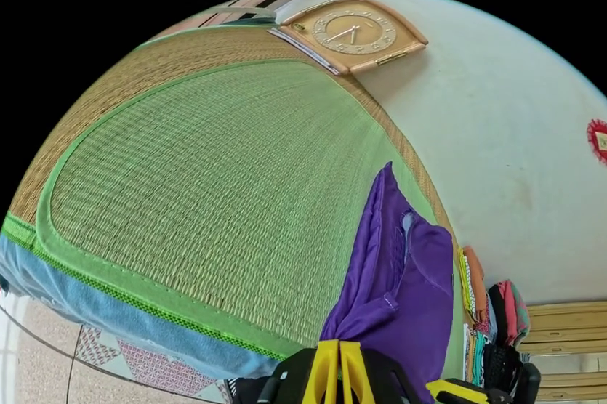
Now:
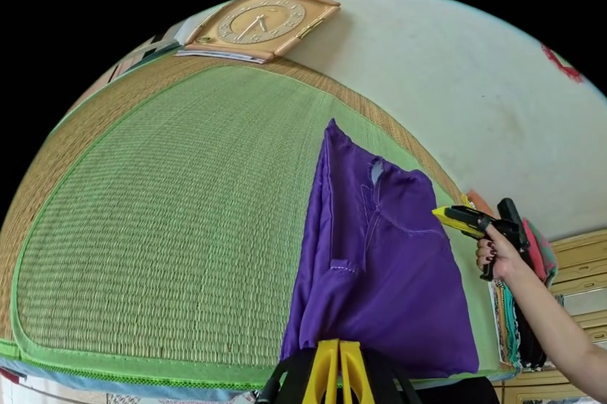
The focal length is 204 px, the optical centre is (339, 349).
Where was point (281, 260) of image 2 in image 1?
[330, 263]
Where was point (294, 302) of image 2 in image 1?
[339, 304]
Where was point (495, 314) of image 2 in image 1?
[464, 359]
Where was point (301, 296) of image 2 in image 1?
[346, 301]
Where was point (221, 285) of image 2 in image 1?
[285, 265]
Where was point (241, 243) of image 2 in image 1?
[306, 237]
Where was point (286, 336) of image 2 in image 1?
[328, 326]
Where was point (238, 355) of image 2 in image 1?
[288, 330]
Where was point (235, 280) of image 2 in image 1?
[297, 265]
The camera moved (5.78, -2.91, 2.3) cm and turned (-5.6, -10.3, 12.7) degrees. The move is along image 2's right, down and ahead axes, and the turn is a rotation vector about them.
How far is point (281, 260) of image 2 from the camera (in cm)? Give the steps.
Same point in image 1: (330, 263)
Lens distortion: too large to triangulate
Estimated depth ≈ 17.3 cm
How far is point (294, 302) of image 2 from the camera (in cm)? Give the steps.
Same point in image 1: (339, 304)
Lens distortion: small
Corrected for the turn = (339, 304) rotated by (5.6, 10.3, -12.7) degrees = (364, 279)
Shift in x = 364 - 294 = 70 px
Pixels from centre = 364 - 339 = 25 px
Depth = (focal length * move right - pixels from centre * move ahead) / shift = (204 * 5.78 - 25 * 2.3) / 70 = (1179.12 - 57.5) / 70 = 1121.62 / 70 = 16.0 cm
